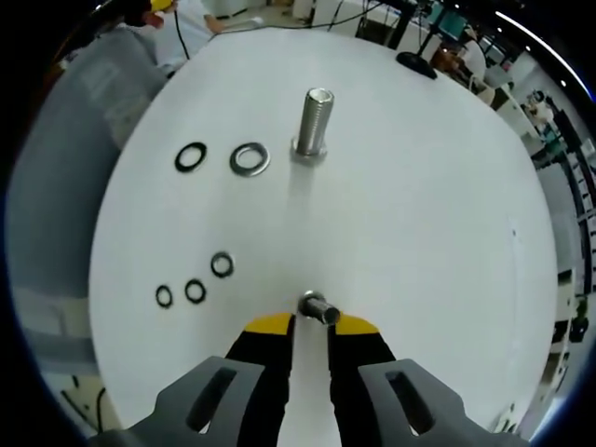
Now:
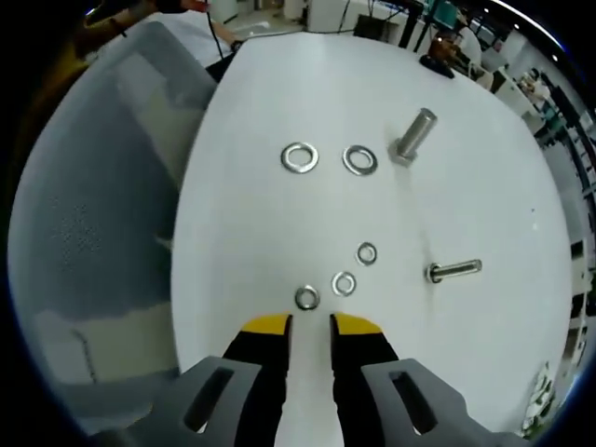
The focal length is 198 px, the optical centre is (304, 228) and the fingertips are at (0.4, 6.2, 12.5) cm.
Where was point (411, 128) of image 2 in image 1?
[303, 117]
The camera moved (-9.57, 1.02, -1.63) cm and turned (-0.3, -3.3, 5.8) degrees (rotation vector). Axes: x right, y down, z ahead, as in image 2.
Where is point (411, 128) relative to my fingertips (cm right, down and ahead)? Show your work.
Match in image 1: (303, 117)
Lens distortion: too large to triangulate
Estimated depth ≈ 14.4 cm
Right of the camera ≈ 9.7 cm
Down from the camera ≈ -9.1 cm
From the fingertips = (right, down, depth) − fingertips = (9.7, -9.1, 14.4) − (0.4, 6.2, 12.5) = (9.3, -15.3, 1.9) cm
If I closed now, would that point be between the fingertips? no
